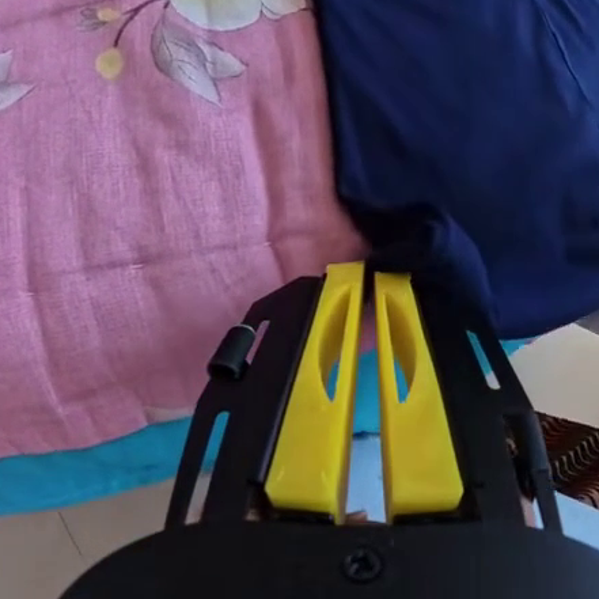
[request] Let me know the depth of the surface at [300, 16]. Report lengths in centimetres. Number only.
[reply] 17.1
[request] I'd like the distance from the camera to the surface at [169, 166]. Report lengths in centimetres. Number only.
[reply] 15.8
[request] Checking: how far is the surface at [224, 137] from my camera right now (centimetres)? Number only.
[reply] 16.5
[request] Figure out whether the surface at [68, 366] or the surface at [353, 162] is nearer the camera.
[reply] surface at [68, 366]
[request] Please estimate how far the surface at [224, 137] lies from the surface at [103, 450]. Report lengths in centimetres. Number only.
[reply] 15.9
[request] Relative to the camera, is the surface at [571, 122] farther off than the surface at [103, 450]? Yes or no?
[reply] yes
